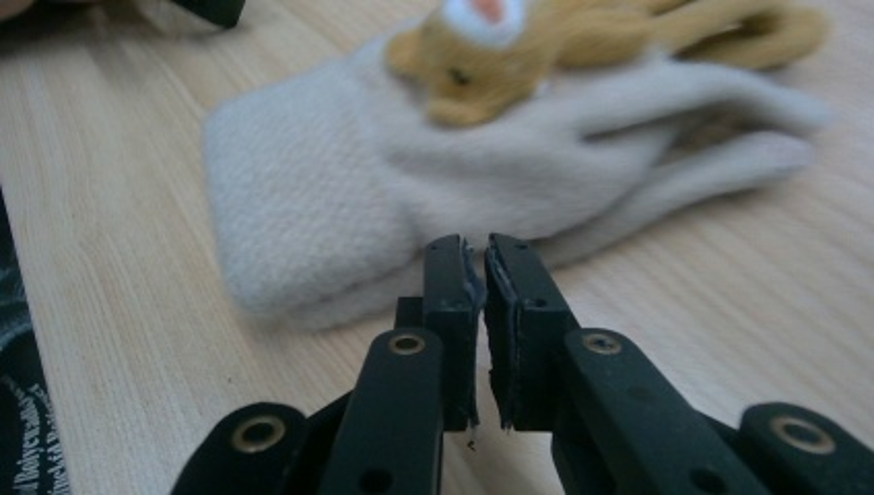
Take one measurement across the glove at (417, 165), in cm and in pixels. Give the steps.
True span ≈ 17.8 cm
Edges: (215, 221), (752, 74)
Apparent span = √((752 − 215)² + (221 − 74)²) = 557 px
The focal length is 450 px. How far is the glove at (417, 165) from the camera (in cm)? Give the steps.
Depth = focal length × true span ÷ apparent span = 450 × 17.8 ÷ 557 = 14.4 cm
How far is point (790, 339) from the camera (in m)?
0.12
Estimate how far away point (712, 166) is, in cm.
14.7
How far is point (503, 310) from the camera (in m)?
0.08
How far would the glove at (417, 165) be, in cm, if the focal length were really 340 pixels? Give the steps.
Depth = focal length × true span ÷ apparent span = 340 × 17.8 ÷ 557 = 10.9 cm
